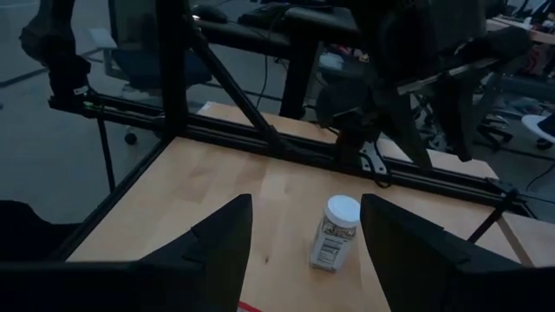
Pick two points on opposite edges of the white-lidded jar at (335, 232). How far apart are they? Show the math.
True size ≈ 4.5 cm
Endpoints: (318, 227), (353, 238)
Apparent size = √((353 - 318)² + (238 - 227)²) = 37 px
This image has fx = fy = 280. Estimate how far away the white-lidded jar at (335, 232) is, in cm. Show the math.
Distance = focal length × true size / apparent size = 280 × 4.5 / 37 = 34.1 cm
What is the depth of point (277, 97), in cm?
260.1
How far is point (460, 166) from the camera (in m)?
0.667
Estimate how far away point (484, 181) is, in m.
0.606
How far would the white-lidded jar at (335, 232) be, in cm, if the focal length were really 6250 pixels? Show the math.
Distance = focal length × true size / apparent size = 6250 × 4.5 / 37 = 760.1 cm
